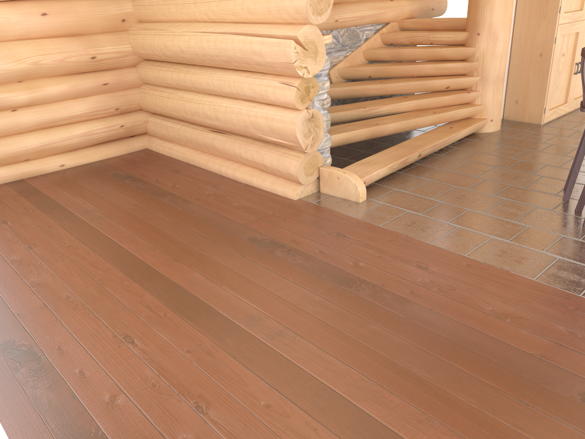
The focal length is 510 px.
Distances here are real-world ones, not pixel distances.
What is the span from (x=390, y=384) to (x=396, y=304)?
0.74 m

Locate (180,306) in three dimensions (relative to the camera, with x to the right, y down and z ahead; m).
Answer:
(-0.76, 0.59, 3.42)

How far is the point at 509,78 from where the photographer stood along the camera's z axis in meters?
7.30

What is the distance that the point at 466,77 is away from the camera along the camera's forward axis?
6.67 meters

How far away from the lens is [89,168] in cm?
641

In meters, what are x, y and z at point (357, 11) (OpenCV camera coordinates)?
(0.85, -2.72, 6.61)

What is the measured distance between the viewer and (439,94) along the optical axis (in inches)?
264

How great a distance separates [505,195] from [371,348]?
2719 mm

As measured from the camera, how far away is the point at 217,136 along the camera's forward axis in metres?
5.91

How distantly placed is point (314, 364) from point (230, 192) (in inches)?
113

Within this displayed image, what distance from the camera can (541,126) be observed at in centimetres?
708

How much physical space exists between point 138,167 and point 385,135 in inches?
121

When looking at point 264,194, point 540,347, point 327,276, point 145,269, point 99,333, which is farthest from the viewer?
point 264,194

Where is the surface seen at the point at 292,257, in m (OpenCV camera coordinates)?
(0.00, 0.30, 3.97)

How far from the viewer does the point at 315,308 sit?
331 cm

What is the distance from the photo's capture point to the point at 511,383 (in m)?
2.60

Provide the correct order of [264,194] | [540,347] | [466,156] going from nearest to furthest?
[540,347] → [264,194] → [466,156]

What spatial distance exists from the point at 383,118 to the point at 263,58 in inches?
78.6

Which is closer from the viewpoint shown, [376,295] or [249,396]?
[249,396]

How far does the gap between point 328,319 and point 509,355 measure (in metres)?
1.05

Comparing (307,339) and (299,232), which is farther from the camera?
(299,232)

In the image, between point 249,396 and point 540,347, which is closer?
point 249,396

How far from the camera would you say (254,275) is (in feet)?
12.3
